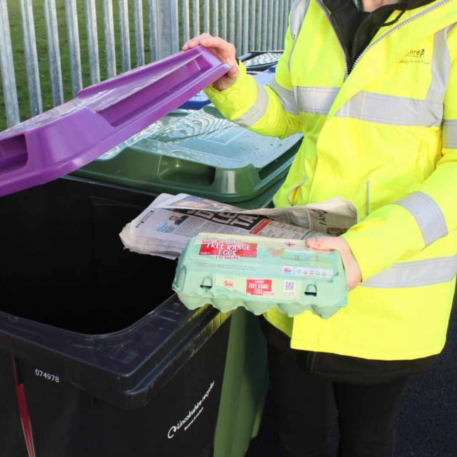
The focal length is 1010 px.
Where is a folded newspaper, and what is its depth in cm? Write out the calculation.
Location: (229, 220)
Edge pixels: (120, 233), (356, 214)
Apparent size = √((356 - 120)² + (233 - 214)²) = 237 px
Real size ≈ 39.8 cm
Distance = focal length × real size / apparent size = 1010 × 39.8 / 237 = 169.6 cm
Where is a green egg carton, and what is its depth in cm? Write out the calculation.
Location: (259, 276)
Edge pixels: (176, 267), (345, 284)
Apparent size = √((345 - 176)² + (284 - 267)²) = 170 px
Real size ≈ 23.6 cm
Distance = focal length × real size / apparent size = 1010 × 23.6 / 170 = 140.2 cm
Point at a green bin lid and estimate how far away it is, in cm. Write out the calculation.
Location: (196, 158)
Edge pixels: (75, 172), (294, 154)
Apparent size = √((294 - 75)² + (172 - 154)²) = 220 px
Real size ≈ 44.1 cm
Distance = focal length × real size / apparent size = 1010 × 44.1 / 220 = 202.5 cm
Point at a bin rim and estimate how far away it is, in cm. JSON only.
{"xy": [55, 338], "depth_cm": 143.1}
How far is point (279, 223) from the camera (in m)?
1.659
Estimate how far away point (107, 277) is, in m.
2.011
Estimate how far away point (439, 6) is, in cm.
144.7
